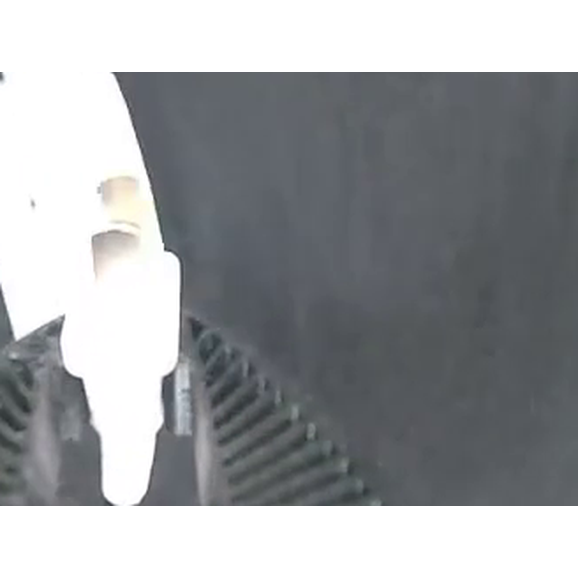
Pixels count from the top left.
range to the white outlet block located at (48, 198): 12cm.
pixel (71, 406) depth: 11cm.
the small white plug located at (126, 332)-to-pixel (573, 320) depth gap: 8cm.
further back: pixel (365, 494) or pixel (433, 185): Pixel (433, 185).
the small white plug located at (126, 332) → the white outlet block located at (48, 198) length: 2cm.
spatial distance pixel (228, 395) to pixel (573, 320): 11cm.
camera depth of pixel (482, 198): 18cm.
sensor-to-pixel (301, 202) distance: 17cm.
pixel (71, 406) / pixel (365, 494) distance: 4cm.
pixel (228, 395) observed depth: 11cm.
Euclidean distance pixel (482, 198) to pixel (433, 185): 1cm.
